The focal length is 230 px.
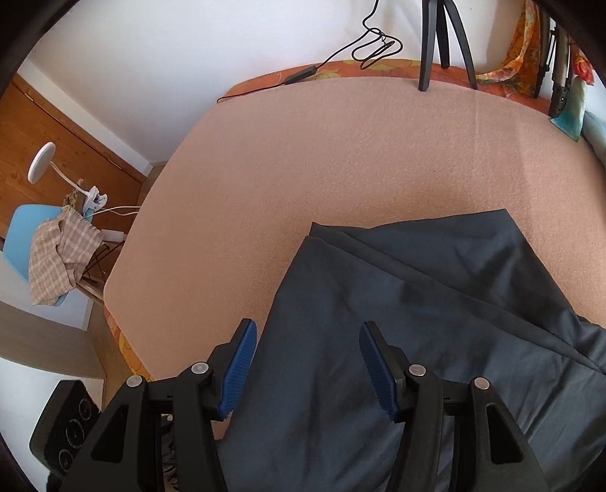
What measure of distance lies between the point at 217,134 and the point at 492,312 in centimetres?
46.4

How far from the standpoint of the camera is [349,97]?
26.4 centimetres

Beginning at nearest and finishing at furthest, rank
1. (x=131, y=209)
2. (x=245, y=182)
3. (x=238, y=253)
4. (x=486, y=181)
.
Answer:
(x=486, y=181) → (x=238, y=253) → (x=245, y=182) → (x=131, y=209)

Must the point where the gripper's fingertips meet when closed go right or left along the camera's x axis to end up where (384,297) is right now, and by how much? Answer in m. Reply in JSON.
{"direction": "right", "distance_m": 0.054}

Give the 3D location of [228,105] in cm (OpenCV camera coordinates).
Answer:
(-16.7, -33.9, 40.4)

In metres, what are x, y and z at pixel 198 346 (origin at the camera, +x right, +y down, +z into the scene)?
(-0.112, 0.090, 0.216)

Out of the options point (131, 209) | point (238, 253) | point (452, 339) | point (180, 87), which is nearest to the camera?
point (452, 339)

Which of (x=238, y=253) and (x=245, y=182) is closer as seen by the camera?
(x=238, y=253)

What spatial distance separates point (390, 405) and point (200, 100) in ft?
2.784

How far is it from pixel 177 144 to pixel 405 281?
1.205 metres

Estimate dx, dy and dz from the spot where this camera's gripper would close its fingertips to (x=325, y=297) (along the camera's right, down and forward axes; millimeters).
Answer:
(14, -9, 42)

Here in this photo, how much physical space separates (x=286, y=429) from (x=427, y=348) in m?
0.120

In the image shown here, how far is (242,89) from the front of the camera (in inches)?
16.84

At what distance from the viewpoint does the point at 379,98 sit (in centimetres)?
24.3

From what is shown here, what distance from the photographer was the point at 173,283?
0.864 feet

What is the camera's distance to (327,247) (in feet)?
0.595

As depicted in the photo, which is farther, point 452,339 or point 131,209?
point 131,209

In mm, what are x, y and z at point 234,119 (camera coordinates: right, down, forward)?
(-131, -263, 361)

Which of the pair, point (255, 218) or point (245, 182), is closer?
point (255, 218)

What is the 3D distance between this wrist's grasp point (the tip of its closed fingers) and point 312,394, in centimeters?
6.6

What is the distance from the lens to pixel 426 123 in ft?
0.670

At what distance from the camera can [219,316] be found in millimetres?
218

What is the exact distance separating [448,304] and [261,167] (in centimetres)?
25.1

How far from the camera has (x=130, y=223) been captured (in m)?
1.180

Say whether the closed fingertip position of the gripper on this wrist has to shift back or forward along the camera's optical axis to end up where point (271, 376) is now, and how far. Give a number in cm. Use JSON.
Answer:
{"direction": "forward", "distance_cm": 3.1}

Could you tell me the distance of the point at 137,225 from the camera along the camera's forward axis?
379 millimetres

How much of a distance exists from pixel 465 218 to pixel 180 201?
37.5 cm
